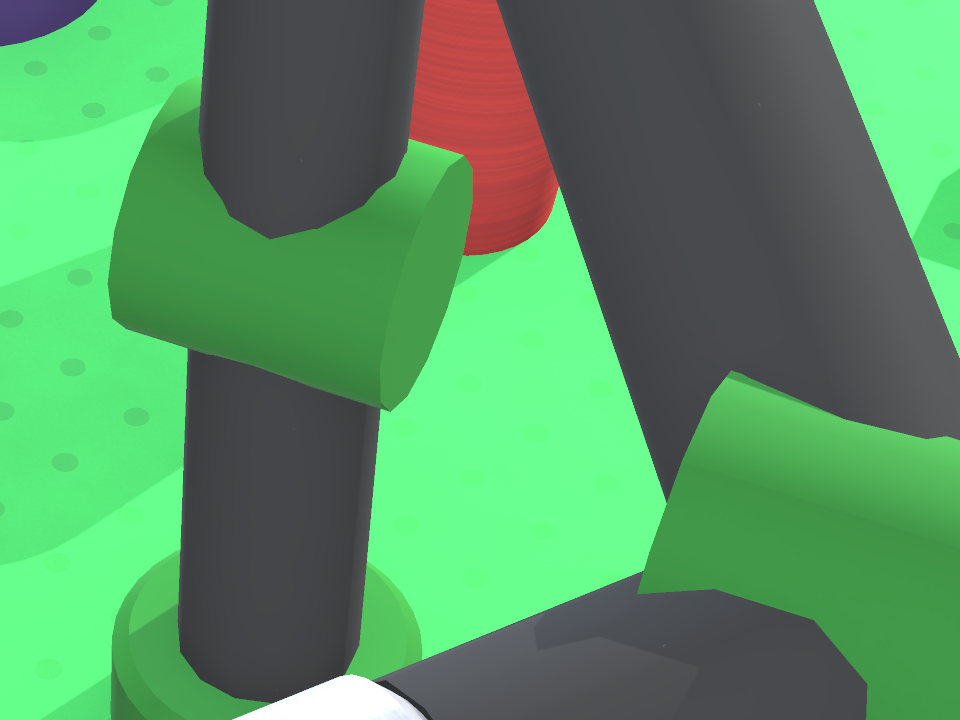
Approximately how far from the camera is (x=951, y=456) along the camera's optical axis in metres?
0.45

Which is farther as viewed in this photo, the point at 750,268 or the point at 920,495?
the point at 750,268

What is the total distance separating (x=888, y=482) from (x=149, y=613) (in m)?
0.43

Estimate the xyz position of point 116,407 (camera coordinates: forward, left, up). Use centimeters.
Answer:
(95.7, 9.8, -1.3)

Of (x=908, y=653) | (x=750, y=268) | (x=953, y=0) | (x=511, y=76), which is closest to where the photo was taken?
(x=908, y=653)

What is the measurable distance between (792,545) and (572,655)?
1.26 inches

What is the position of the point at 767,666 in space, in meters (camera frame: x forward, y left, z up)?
(0.434, -0.035, -0.038)

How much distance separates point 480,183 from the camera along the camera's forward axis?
989 mm

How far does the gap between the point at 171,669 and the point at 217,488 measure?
0.07 metres

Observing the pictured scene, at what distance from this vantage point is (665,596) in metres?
0.44

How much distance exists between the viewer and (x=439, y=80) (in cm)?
95.9

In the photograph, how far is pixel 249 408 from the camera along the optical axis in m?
0.77

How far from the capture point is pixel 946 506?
444mm

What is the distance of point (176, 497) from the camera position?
935mm

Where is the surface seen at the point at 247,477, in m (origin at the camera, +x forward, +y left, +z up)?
(0.789, 0.052, -0.026)

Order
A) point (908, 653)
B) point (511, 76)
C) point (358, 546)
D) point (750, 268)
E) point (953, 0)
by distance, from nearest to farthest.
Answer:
point (908, 653), point (750, 268), point (358, 546), point (511, 76), point (953, 0)

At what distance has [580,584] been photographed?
92.5 cm

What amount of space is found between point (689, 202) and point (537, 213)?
1.742ft

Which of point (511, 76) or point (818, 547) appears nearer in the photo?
point (818, 547)

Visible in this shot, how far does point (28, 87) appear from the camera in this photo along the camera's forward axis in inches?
41.32

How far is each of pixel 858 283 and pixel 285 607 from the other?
0.36m

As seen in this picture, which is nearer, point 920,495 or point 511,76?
point 920,495

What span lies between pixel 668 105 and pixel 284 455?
304 millimetres
